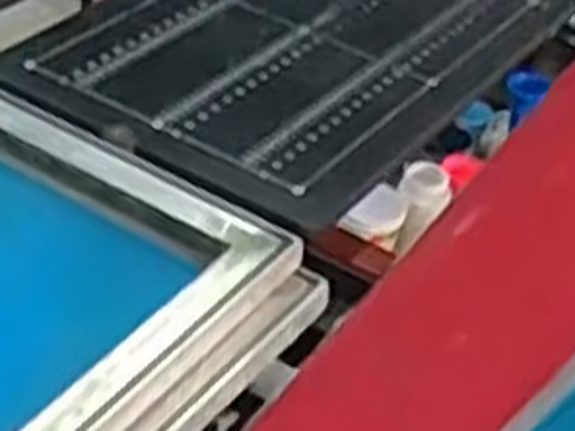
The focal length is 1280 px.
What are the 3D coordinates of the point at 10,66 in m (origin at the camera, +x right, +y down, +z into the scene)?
(-0.259, -0.139, 1.205)

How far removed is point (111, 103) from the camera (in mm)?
1198

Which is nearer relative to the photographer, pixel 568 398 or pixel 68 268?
pixel 568 398

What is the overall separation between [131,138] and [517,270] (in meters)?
0.89

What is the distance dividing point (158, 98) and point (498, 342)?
0.99 m

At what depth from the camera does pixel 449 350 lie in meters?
0.26

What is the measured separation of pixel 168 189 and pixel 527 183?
0.73m

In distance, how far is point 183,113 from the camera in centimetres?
118.6

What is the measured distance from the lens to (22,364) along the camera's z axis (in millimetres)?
891

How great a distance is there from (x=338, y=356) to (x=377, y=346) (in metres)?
0.01

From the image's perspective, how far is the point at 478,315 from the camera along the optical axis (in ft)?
0.84

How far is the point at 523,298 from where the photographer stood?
25.2 cm

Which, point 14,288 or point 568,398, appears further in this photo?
point 14,288

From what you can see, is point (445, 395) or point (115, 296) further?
point (115, 296)

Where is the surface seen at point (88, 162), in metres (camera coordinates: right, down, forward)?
(-0.148, -0.040, 0.961)

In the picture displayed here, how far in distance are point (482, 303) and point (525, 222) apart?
0.02 meters

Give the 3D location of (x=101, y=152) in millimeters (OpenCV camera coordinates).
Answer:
(-142, -48, 983)

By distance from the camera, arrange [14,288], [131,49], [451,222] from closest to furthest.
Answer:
[451,222], [14,288], [131,49]

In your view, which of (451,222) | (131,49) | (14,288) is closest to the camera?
(451,222)

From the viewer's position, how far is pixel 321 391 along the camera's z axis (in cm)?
27.2

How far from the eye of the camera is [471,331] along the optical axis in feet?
0.84

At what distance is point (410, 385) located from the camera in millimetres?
262

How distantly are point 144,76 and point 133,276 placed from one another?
1.172 feet
